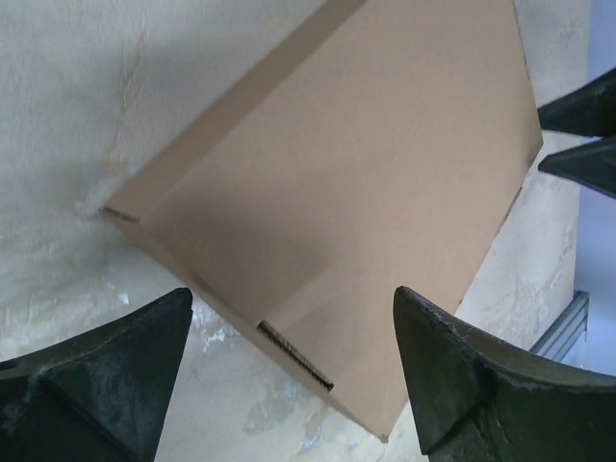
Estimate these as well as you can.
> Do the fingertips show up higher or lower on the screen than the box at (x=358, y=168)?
lower
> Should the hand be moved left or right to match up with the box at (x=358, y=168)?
right
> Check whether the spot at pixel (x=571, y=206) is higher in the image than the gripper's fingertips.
yes
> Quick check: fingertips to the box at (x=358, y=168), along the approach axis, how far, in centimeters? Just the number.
5
